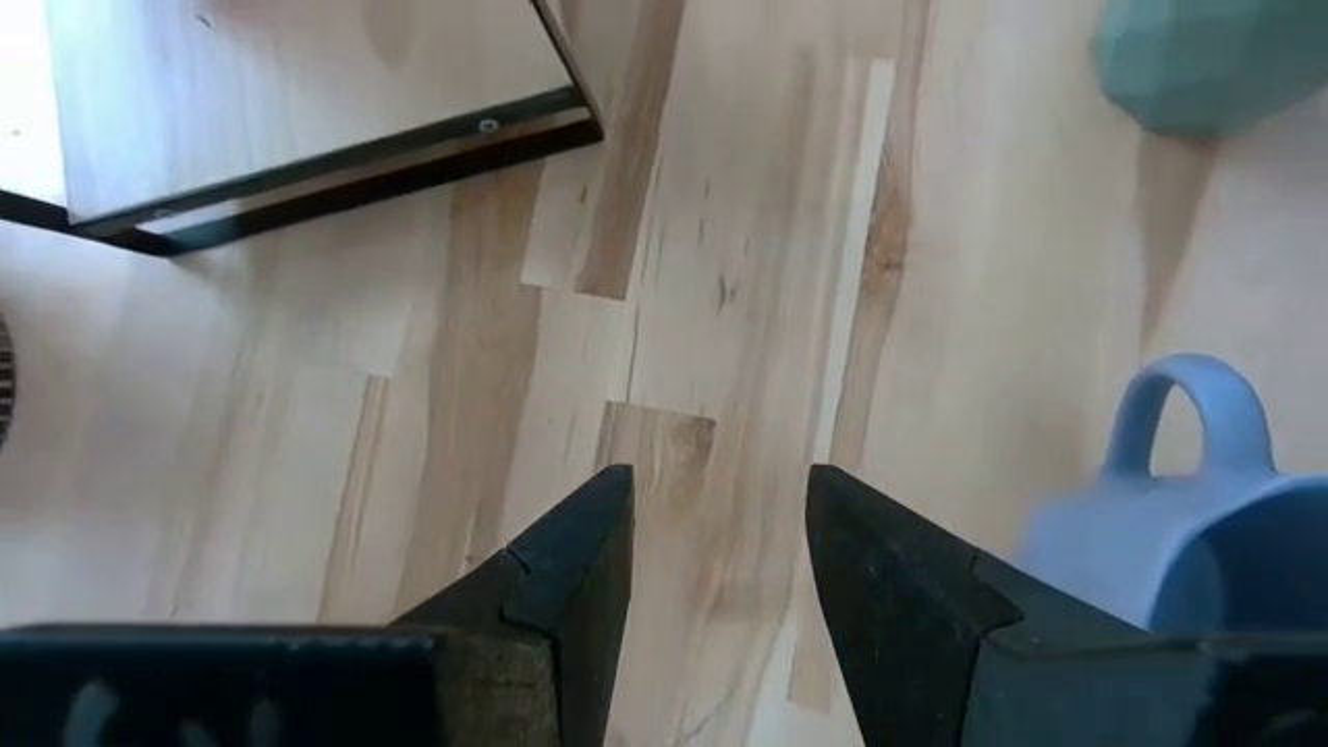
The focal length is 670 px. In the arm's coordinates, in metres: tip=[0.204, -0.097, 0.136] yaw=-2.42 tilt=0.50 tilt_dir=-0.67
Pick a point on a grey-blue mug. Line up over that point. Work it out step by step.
Grey-blue mug: pixel (1183, 542)
Spot straight below the gripper: (737, 484)
Offset right in the image ≈ 0.101 m
Offset up in the image ≈ -0.013 m
Image right, in the arm's axes = (cos(yaw), sin(yaw)) = (cos(-2.42), sin(-2.42)) = (-0.751, -0.661)
Image up, in the arm's axes = (-sin(yaw), cos(yaw)) = (0.661, -0.751)
Move = offset right * image right + offset up * image up = 0.101 * (-0.751, -0.661) + (-0.013) * (0.661, -0.751) = (-0.084, -0.057) m
Goal = tip + move = (0.204, -0.097) + (-0.084, -0.057) = (0.120, -0.154) m
Distance to move = sqrt((-0.084)^2 + (-0.057)^2) = 0.102 m
Lined up to begin with (within 0.02 m)? 0.102 >= 0.02, so no
